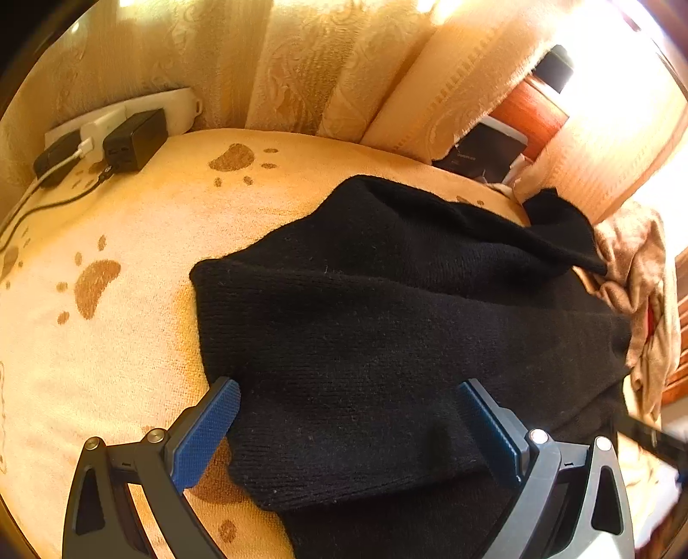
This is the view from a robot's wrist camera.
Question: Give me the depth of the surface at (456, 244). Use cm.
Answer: Around 18 cm.

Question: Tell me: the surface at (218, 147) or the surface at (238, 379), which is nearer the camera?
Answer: The surface at (238, 379).

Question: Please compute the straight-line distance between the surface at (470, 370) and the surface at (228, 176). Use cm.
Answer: Around 23 cm.

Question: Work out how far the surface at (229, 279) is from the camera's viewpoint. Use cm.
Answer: Around 12 cm.

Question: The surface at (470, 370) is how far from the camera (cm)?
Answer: Around 14 cm.

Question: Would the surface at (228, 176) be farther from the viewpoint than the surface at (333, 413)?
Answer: Yes.

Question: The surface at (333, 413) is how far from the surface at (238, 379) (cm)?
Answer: Around 5 cm.

